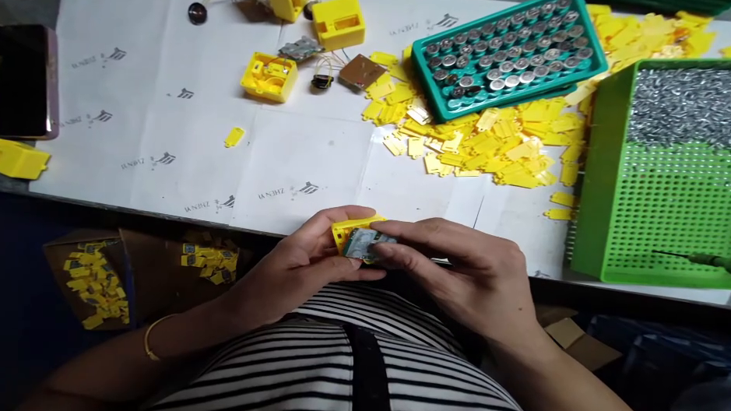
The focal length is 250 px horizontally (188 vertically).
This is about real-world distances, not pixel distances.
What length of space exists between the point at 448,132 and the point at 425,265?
174 millimetres

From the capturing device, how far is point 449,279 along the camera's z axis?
6.54 inches

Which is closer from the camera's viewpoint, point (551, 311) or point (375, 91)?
point (375, 91)

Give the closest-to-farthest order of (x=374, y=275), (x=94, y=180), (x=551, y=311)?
(x=374, y=275) < (x=94, y=180) < (x=551, y=311)

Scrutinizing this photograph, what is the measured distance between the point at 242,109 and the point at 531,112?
0.930 feet

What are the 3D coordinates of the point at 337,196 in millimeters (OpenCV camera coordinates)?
(-31, -12, 265)

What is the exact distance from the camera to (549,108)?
0.273 metres

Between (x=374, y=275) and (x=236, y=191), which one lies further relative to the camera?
(x=236, y=191)

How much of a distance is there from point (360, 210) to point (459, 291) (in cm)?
9.5

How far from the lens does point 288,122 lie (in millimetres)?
260

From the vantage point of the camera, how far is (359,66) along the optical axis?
0.252m

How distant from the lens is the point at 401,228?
0.555 feet

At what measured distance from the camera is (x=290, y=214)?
0.862 feet

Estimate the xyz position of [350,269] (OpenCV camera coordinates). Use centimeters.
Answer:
(-1.2, 6.2, 18.3)

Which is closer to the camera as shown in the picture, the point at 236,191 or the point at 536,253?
the point at 236,191

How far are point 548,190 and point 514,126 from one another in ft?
0.293

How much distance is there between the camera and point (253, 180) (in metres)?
0.258

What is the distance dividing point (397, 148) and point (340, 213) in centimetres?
11.9

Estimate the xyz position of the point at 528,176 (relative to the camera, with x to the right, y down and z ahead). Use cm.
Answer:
(15.3, -3.7, 27.5)

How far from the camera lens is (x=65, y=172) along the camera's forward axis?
9.50 inches

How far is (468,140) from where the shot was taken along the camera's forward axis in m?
0.266

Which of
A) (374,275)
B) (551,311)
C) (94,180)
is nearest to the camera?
(374,275)

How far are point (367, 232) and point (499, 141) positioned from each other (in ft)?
0.596
